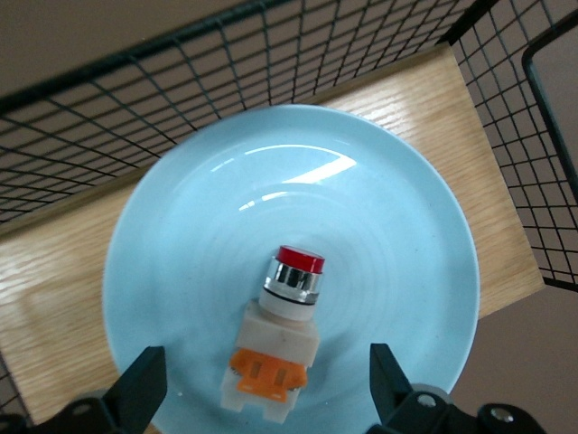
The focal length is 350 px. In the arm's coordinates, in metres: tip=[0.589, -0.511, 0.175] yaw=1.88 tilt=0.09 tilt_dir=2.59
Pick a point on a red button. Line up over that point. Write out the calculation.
Red button: at (280, 330)
Where the gripper would land: (269, 348)
Gap right in the picture: about 0.005 m
Gap up in the picture: about 0.008 m
Picture right, in the arm's axes = (cos(yaw), sin(yaw)) = (cos(1.88), sin(1.88)) = (-0.304, 0.953)
Picture up, in the arm's axes = (-sin(yaw), cos(yaw)) = (-0.953, -0.304)
Move = gap right * picture right + gap up * picture up = 0.005 * (-0.304, 0.953) + 0.008 * (-0.953, -0.304) = (-0.009, 0.002) m
Goal = tip + move = (0.589, -0.511) + (-0.009, 0.002) = (0.580, -0.509) m
Distance to move = sqrt((-0.009)^2 + 0.002^2) = 0.009 m
Already lined up (within 0.02 m)? 0.009 < 0.02, so yes
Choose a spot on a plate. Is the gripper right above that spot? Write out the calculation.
Plate: at (378, 218)
Where the gripper would land: (269, 348)
Gap right in the picture: about 0.062 m
Gap up in the picture: about 0.061 m
Picture right, in the arm's axes = (cos(yaw), sin(yaw)) = (cos(1.88), sin(1.88)) = (-0.304, 0.953)
Picture up, in the arm's axes = (-sin(yaw), cos(yaw)) = (-0.953, -0.304)
Move = gap right * picture right + gap up * picture up = 0.062 * (-0.304, 0.953) + 0.061 * (-0.953, -0.304) = (-0.077, 0.041) m
Goal = tip + move = (0.589, -0.511) + (-0.077, 0.041) = (0.512, -0.470) m
Distance to move = sqrt((-0.077)^2 + 0.041^2) = 0.087 m
Lined up (within 0.02 m)? 0.087 >= 0.02, so no
